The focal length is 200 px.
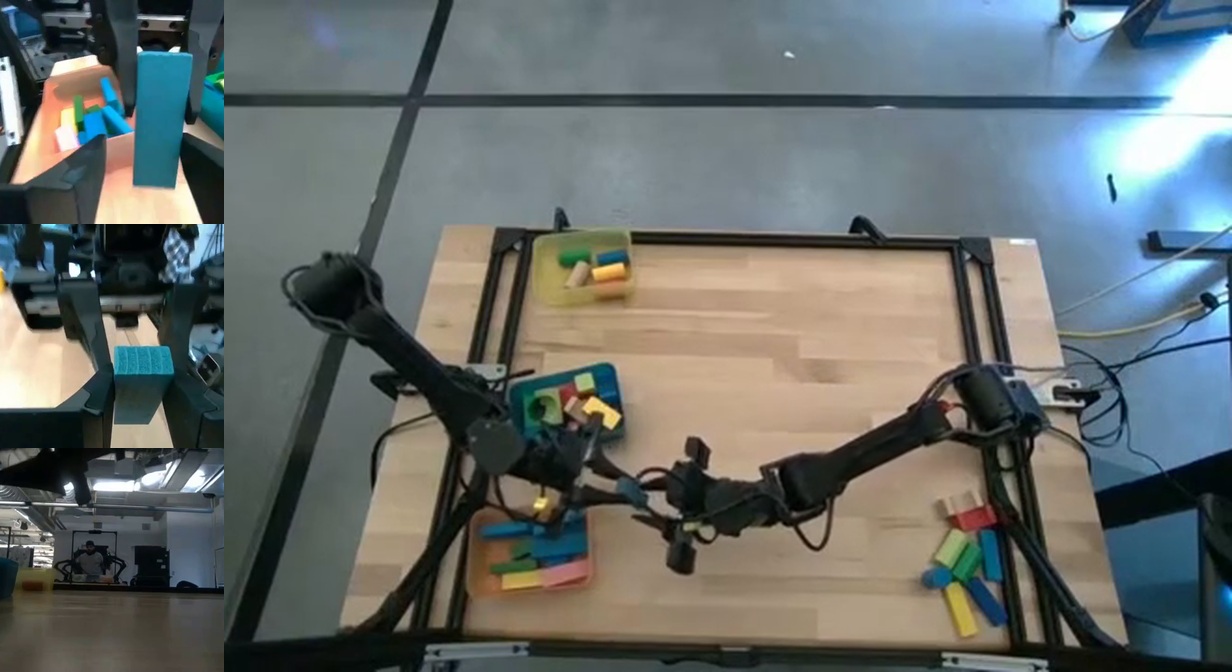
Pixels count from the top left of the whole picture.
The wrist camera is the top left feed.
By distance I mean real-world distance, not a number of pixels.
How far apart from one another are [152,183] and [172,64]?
2.58 inches

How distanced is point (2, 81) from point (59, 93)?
96mm

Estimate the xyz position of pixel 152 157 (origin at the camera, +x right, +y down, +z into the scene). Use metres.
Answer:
(0.022, 0.024, 0.106)

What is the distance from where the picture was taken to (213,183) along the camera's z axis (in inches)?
2.81

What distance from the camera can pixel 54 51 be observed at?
0.17 meters

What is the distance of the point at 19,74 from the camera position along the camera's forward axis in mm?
376

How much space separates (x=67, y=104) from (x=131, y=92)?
280 millimetres

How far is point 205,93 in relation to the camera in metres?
0.26

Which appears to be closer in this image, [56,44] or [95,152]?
[95,152]

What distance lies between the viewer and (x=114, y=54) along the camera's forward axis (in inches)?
4.84

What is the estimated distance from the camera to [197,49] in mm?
115

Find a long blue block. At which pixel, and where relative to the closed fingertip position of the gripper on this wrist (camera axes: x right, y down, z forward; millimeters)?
(158, 118), offset (7, -15, -10)

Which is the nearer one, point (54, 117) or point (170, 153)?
point (170, 153)

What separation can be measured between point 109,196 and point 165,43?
0.601ft

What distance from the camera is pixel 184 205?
0.21m

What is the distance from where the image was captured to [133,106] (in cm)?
10.7

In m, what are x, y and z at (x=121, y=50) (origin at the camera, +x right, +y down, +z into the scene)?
(0.006, -0.036, 0.116)

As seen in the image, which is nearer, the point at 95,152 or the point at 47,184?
the point at 47,184
